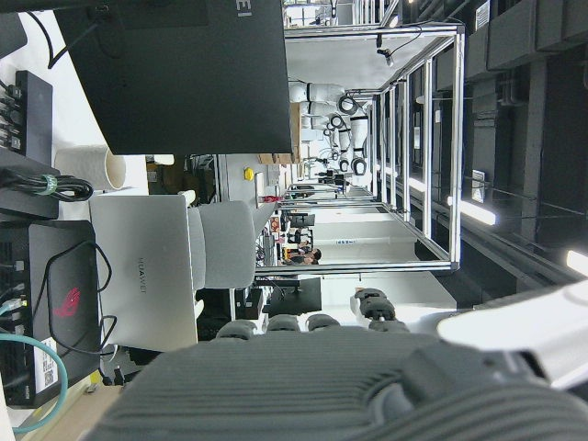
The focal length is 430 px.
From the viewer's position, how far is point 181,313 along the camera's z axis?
2.697 ft

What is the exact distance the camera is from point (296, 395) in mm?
83

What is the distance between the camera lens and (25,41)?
2.078 ft

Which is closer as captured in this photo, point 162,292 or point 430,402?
point 430,402

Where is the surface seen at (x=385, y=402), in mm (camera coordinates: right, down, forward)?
(17, 34, 80)

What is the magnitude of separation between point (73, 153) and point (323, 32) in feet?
4.205

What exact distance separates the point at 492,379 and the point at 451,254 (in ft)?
6.700

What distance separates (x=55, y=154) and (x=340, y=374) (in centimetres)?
76.8

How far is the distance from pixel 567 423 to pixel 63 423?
80.4 cm

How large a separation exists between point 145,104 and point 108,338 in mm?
469

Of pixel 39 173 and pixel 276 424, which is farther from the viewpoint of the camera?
pixel 39 173

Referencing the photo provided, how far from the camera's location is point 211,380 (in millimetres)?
90

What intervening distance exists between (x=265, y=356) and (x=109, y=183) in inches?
28.34

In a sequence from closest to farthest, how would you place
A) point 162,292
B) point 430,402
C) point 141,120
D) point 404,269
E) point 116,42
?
point 430,402 < point 116,42 < point 141,120 < point 162,292 < point 404,269

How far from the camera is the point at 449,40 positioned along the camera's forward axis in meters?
1.875

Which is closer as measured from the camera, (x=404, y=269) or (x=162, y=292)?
(x=162, y=292)

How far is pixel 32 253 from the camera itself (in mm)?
610

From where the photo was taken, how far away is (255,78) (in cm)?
63.5

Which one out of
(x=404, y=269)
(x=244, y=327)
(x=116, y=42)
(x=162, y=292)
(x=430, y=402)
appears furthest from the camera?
(x=404, y=269)

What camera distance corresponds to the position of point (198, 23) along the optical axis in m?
0.586

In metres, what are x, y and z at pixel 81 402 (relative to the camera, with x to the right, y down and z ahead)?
(-0.368, 0.309, 0.731)

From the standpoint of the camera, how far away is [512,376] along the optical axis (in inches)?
3.04

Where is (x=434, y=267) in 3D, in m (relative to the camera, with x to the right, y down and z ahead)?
(0.618, 0.197, 1.898)
